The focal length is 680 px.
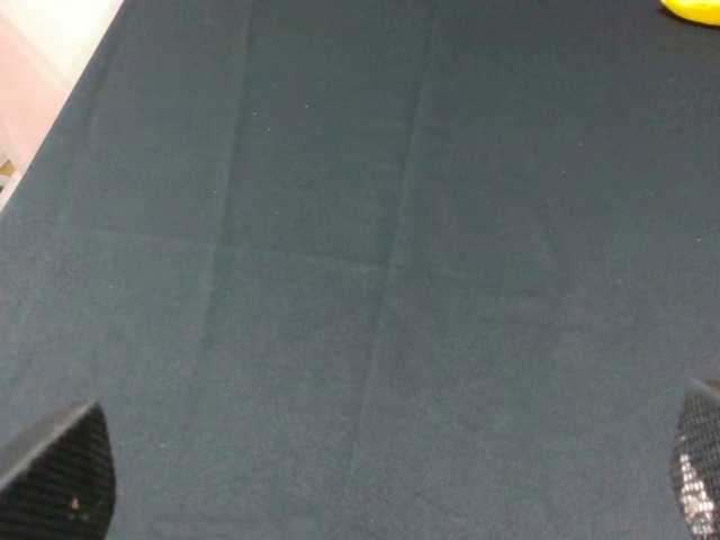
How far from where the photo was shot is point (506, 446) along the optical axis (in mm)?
350

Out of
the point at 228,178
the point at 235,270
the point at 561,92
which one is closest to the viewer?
the point at 235,270

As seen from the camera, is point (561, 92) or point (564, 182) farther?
point (561, 92)

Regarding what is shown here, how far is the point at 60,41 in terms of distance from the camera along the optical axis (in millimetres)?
551

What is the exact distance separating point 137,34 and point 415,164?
224mm

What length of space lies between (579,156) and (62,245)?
32.4cm

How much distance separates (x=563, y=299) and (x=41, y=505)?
341 mm

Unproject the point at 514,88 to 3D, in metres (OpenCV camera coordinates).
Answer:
(0.108, -0.123, 0.476)

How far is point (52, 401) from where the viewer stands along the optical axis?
0.353 m

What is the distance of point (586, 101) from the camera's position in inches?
18.61

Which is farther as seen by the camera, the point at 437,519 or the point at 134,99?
the point at 134,99

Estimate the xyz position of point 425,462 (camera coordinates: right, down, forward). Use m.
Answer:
(0.034, 0.099, 0.344)

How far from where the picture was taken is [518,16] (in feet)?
1.678

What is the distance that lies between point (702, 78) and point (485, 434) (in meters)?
0.314

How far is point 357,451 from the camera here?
1.134 ft

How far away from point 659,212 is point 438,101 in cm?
15.9

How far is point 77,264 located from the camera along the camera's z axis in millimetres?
393

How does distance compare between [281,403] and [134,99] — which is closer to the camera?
[281,403]

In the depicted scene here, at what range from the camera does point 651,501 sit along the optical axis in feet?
1.112

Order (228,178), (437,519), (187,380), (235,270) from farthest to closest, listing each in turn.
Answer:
(228,178), (235,270), (187,380), (437,519)

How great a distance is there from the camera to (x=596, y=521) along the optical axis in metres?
0.333

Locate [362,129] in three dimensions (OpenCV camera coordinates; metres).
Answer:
(0.003, -0.090, 0.452)

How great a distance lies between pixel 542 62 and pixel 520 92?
3.5cm
